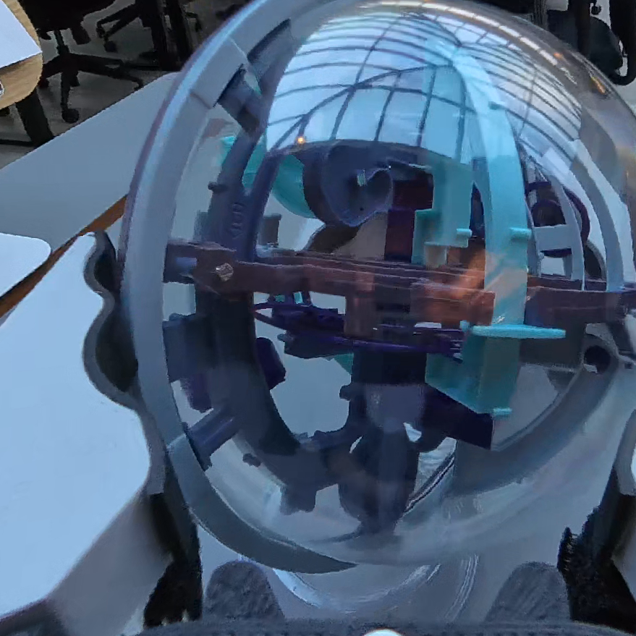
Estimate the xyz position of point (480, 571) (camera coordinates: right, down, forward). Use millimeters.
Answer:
(76, 112, 266)

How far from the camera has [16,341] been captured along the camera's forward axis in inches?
3.97

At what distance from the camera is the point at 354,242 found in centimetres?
12.0

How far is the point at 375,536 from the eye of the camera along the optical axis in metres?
0.126

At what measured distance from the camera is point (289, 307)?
0.390ft

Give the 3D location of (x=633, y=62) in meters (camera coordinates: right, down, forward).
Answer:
(1.003, -0.809, 1.637)

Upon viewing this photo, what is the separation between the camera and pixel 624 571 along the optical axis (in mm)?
69

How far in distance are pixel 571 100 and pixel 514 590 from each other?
0.342 feet

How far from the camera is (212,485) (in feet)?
0.409

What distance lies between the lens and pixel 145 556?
0.077 m

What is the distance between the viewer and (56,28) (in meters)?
2.643

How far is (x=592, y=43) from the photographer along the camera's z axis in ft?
5.647

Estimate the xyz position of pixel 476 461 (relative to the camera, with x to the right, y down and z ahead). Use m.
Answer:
(0.034, 0.029, 0.122)
